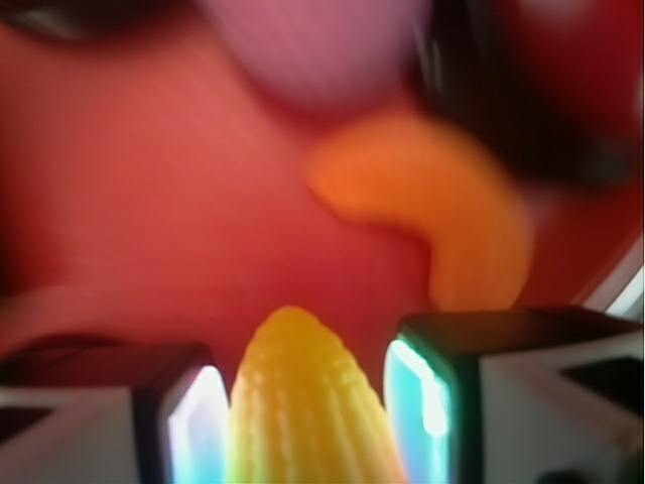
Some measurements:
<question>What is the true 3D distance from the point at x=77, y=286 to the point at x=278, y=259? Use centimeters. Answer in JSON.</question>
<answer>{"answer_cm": 5.9}</answer>
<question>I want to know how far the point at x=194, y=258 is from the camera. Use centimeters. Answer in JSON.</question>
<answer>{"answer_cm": 9.3}</answer>
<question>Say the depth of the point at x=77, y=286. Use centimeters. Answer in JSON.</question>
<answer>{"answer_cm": 9.3}</answer>
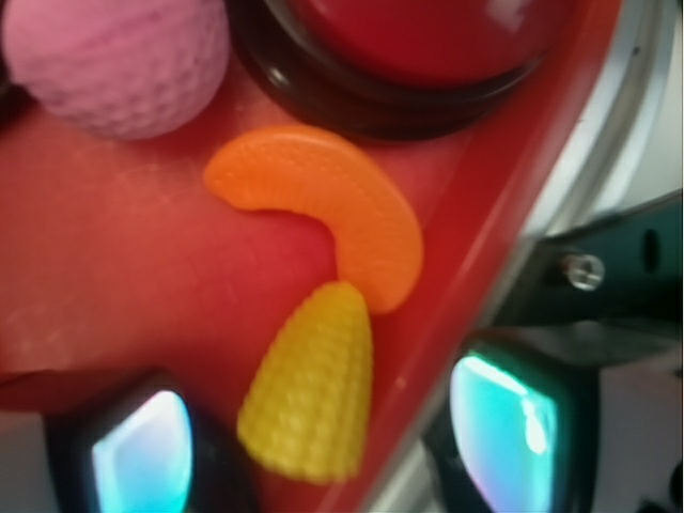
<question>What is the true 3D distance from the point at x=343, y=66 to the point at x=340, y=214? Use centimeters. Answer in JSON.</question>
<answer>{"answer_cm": 3.2}</answer>
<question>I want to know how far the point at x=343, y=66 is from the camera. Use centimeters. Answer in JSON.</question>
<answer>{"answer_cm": 6.8}</answer>
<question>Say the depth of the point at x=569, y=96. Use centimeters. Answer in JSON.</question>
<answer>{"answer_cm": 8.8}</answer>
